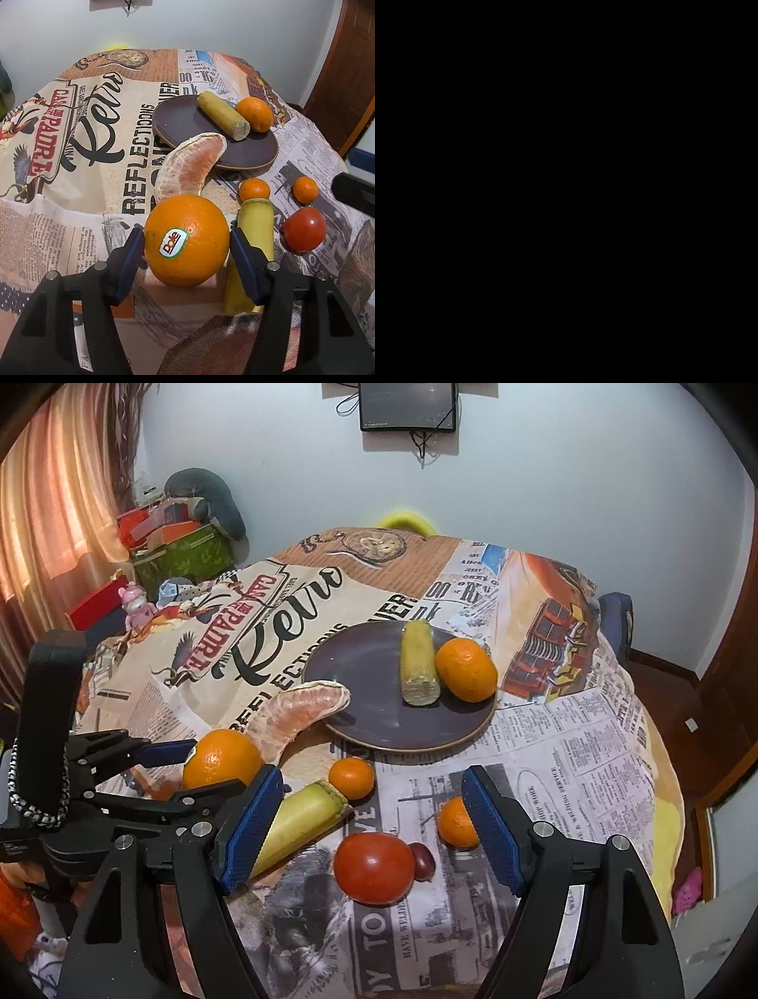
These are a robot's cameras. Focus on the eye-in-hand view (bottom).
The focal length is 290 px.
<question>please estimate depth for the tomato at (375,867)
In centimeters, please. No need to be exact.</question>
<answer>14</answer>
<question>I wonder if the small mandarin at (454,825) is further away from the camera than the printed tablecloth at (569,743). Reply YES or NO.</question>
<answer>NO</answer>
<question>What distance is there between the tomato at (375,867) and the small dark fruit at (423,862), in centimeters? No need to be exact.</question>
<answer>4</answer>
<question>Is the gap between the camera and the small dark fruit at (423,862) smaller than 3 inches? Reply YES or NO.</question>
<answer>NO</answer>
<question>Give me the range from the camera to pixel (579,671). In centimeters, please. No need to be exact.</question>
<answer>30</answer>
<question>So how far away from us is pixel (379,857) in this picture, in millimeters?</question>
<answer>146</answer>
